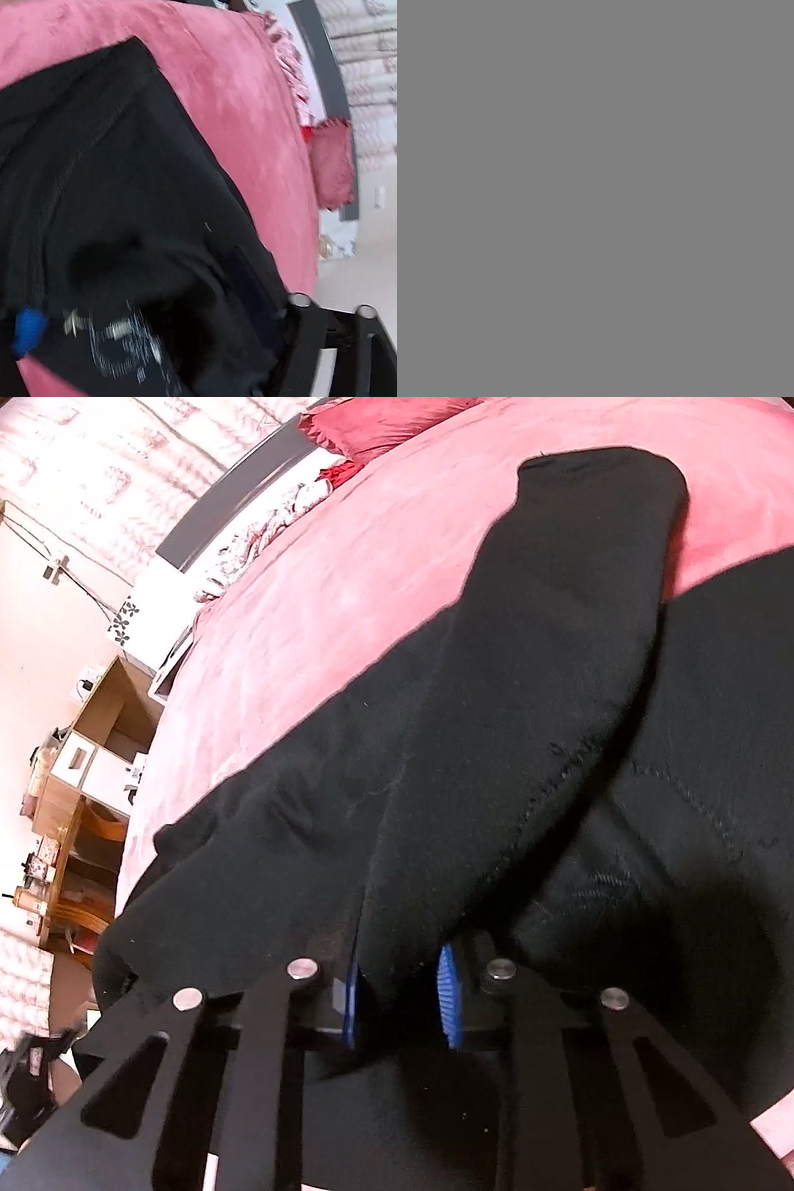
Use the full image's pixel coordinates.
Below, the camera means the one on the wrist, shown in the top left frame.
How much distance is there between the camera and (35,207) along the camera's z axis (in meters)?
0.10

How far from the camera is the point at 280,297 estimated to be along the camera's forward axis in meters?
0.08

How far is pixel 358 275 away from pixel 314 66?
1850mm

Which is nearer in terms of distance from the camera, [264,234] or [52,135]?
[52,135]

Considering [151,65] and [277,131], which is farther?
[277,131]

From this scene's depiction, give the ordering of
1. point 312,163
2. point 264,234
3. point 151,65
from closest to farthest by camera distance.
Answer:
point 151,65, point 264,234, point 312,163

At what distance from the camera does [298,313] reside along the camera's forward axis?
0.08 metres

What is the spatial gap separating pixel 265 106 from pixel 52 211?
23.10 inches

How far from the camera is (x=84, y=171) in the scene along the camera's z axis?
0.417 feet

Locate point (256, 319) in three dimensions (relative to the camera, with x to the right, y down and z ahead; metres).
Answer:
(0.023, 0.045, 0.088)

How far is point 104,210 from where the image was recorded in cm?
13.4

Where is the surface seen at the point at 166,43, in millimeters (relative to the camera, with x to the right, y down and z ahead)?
(-29, -177, 255)

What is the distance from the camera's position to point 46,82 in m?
0.12

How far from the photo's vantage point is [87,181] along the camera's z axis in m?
0.13

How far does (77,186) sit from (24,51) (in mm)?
92

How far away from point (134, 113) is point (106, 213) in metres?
0.07

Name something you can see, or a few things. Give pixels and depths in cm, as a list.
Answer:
- pink blanket (212, 43): 36.9 cm

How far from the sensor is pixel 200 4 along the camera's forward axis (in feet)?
3.89
